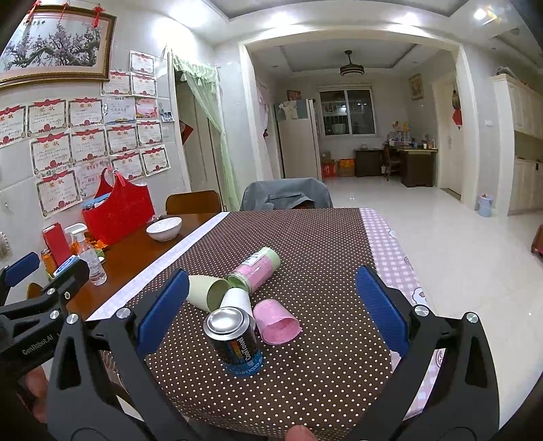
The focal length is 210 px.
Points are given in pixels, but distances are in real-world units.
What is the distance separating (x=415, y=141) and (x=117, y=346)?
5.135 meters

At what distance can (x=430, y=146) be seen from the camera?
9.808 ft

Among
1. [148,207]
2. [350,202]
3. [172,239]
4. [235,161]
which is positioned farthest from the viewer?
[350,202]

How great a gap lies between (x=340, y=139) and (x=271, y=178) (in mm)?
2611

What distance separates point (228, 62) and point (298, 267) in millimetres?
2668

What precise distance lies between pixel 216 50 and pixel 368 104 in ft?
12.123

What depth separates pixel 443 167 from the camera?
9.291 ft

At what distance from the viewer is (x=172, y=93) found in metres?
1.475

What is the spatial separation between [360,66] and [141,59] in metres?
3.417

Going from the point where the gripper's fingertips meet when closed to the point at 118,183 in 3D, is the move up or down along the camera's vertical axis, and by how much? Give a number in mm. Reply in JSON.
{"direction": "up", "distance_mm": 171}

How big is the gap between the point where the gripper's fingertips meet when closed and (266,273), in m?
0.343

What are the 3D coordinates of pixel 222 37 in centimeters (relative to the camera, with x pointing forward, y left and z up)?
(193.8, 62.8, 218.1)

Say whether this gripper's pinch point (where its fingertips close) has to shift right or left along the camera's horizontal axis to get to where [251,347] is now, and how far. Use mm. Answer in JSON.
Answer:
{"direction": "left", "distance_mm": 29}

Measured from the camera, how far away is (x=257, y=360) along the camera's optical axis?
0.255 m

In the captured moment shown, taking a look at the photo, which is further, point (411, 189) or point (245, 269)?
point (411, 189)

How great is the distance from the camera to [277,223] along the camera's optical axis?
0.803 m

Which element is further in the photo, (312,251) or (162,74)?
(162,74)

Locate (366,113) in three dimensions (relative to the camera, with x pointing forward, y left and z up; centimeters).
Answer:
(427.6, -225.3, 231.1)

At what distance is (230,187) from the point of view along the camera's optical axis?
2.596 m

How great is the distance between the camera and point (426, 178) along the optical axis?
3.108 metres

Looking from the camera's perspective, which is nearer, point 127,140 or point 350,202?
point 127,140

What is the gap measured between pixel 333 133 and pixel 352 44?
232.8 cm

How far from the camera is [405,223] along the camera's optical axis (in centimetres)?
206.8

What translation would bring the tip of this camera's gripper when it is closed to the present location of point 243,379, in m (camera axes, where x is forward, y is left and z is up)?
(0.110, 0.044, -0.220)

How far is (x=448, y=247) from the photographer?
4.832ft

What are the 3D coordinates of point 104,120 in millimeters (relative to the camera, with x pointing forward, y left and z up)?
(875, 1011, 536)

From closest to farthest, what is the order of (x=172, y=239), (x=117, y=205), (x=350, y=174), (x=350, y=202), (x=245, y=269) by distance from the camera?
(x=245, y=269) < (x=172, y=239) < (x=117, y=205) < (x=350, y=202) < (x=350, y=174)
